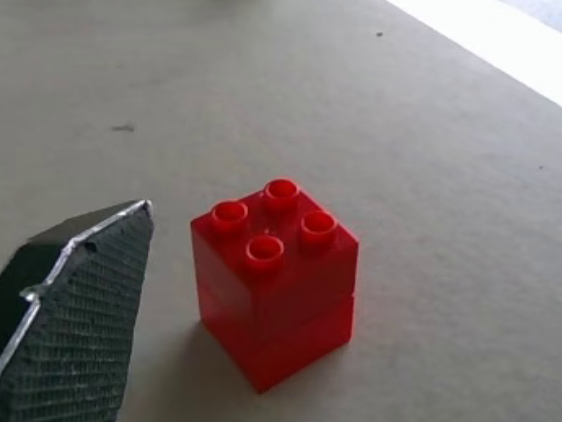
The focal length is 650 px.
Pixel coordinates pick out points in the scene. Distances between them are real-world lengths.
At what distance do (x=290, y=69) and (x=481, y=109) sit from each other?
8.6 cm

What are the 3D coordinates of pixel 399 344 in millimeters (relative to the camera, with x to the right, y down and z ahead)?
(31, 35, 171)

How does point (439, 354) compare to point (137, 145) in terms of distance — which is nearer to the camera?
point (439, 354)

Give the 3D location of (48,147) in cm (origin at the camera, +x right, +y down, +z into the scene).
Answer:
(-8.6, -2.4, 24.2)

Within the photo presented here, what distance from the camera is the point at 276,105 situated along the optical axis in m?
0.26

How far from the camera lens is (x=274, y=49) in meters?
0.30

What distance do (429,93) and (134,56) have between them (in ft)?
0.45

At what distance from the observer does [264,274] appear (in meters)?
0.15

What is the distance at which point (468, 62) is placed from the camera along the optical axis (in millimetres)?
289

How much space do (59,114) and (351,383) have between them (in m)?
0.16

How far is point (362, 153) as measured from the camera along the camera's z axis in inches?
9.29

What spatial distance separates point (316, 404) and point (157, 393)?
0.126 feet

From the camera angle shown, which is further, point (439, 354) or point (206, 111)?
point (206, 111)

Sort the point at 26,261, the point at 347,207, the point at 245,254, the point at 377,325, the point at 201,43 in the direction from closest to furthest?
the point at 26,261
the point at 245,254
the point at 377,325
the point at 347,207
the point at 201,43

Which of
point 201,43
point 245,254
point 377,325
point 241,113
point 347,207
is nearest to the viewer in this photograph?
point 245,254

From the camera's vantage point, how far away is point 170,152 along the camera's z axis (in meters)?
0.24

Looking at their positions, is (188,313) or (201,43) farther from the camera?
(201,43)

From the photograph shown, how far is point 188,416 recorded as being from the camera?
0.515 feet

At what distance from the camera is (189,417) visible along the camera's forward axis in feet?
0.51

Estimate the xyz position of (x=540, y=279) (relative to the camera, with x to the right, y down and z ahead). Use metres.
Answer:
(0.075, 0.020, 0.186)

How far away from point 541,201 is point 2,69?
0.760 ft

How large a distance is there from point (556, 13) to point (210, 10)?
186mm

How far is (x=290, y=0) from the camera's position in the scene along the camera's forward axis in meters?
0.35
